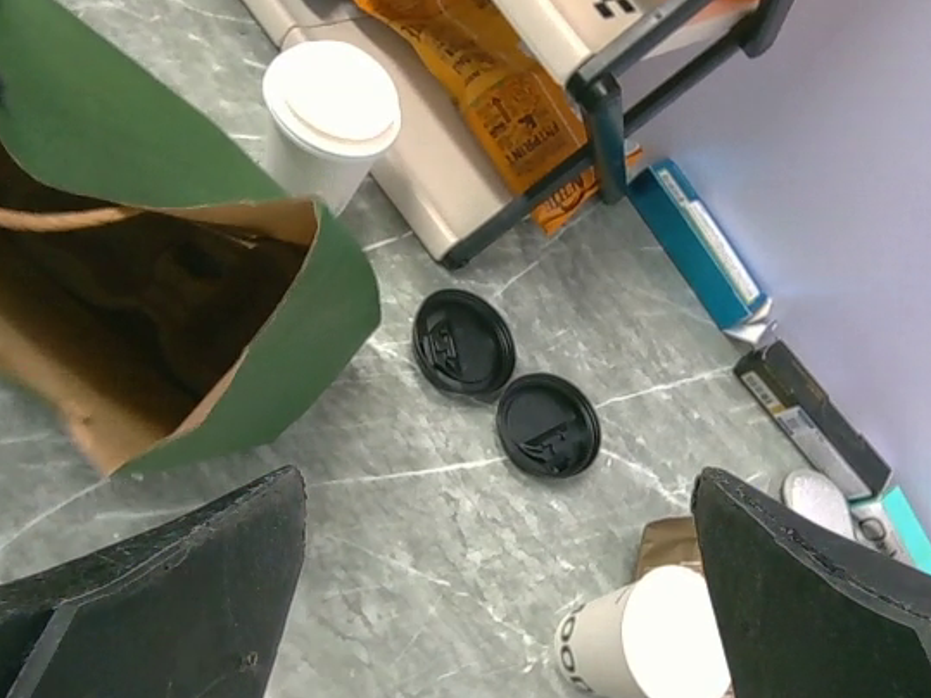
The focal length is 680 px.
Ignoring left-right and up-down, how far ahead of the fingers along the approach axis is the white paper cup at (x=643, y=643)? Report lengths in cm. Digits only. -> 6.9
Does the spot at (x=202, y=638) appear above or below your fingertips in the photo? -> below
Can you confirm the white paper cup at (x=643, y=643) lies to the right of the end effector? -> yep
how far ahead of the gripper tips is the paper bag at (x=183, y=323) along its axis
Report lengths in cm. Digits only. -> 20.3
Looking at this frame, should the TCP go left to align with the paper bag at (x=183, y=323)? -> yep
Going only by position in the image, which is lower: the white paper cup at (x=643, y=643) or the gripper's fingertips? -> the white paper cup at (x=643, y=643)
